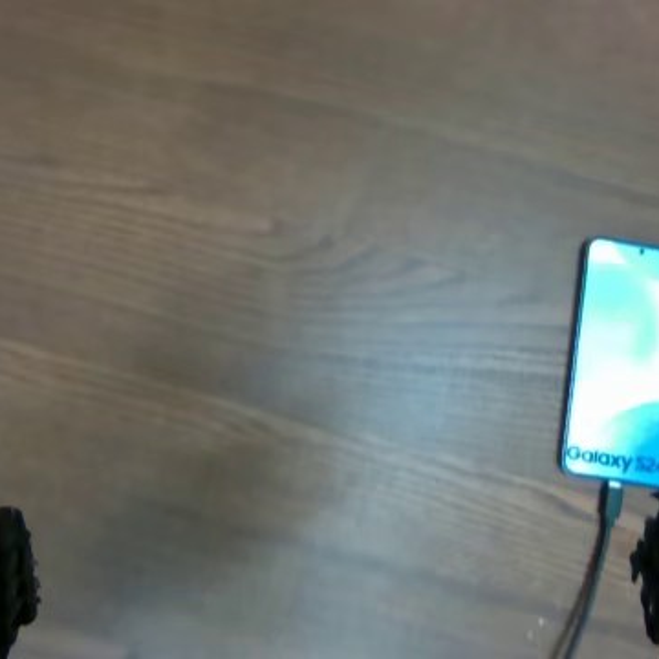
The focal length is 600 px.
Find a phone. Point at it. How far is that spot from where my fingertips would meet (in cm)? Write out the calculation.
Where the fingertips would meet: at (313, 541), depth: about 9.5 cm
Phone: at (634, 310), depth: about 38.7 cm
Ahead = object depth - fingertip depth = 38.7 - 9.5 = 29.2 cm
Right of the fingertips: about 20.7 cm
Down from the fingertips: about -4.7 cm
Straight-line distance = sqrt(ahead^2 + right^2 + down^2) = sqrt(29.2^2 + 20.7^2 + (-4.7)^2) = 36.1 cm
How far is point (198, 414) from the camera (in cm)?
38.0
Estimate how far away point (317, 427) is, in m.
0.383
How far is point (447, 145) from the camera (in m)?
0.407
